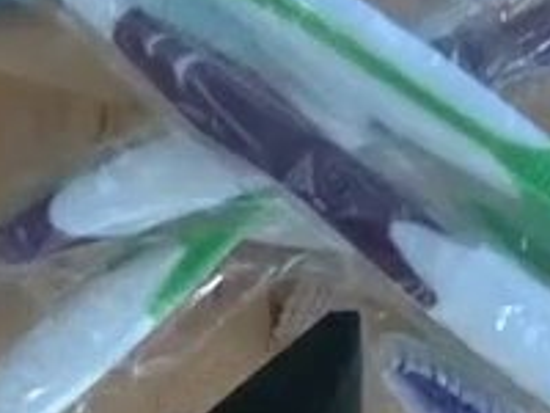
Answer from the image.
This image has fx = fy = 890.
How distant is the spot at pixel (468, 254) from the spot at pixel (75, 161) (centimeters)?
Somewhere around 8.0 cm.
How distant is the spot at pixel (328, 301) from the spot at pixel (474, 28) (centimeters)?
Somewhere around 5.5 cm.
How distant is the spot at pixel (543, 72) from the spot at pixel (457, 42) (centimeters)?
Somewhere around 1.6 cm.
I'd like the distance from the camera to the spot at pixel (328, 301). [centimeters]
It's 16.2 cm away.
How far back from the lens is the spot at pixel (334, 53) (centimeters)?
It's about 13.0 cm away.
